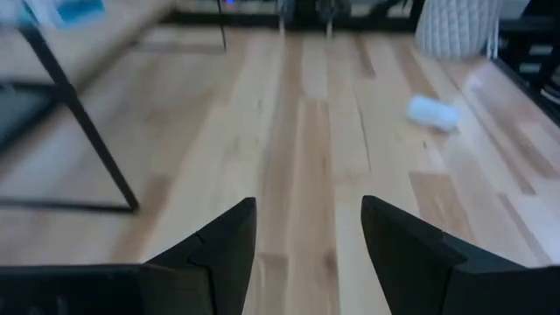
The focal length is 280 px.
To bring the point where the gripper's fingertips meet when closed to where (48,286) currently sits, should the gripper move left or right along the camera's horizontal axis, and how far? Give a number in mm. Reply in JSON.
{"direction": "left", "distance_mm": 40}

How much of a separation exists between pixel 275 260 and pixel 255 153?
142 millimetres

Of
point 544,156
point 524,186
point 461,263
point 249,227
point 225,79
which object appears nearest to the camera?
point 461,263

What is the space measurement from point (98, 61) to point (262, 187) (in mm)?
187

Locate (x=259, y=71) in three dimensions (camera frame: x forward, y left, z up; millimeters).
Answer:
(506, 42, 160)

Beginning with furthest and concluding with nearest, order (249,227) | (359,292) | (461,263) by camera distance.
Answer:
(359,292) > (249,227) > (461,263)

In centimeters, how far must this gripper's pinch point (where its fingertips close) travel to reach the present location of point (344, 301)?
15.5

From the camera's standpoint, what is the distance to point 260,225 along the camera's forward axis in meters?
0.277

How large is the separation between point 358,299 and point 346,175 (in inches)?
5.41

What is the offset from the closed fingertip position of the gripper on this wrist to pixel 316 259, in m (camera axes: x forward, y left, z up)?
(0.142, -0.020, -0.069)

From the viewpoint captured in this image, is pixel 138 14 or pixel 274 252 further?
pixel 138 14

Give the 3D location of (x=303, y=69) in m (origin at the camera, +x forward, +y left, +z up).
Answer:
(0.512, -0.037, 0.165)

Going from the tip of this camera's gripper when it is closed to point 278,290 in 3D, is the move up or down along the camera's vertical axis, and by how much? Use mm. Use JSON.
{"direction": "down", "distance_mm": 87}

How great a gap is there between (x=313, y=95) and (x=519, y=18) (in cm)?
51.8

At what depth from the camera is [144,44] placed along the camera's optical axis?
1.948 feet

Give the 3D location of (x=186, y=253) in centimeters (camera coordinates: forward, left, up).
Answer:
(6.4, 2.2, -2.1)

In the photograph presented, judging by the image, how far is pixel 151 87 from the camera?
1.527ft

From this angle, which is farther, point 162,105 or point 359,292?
point 162,105

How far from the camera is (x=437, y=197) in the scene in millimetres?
302

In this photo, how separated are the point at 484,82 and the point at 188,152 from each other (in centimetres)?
50.0

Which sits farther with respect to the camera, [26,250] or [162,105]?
[162,105]

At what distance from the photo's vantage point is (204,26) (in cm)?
66.6

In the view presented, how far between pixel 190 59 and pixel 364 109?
1.128ft

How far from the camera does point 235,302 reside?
7.7cm

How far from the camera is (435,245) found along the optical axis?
6.7cm

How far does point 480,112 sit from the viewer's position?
0.419 metres

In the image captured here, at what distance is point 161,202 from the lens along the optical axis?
0.296m
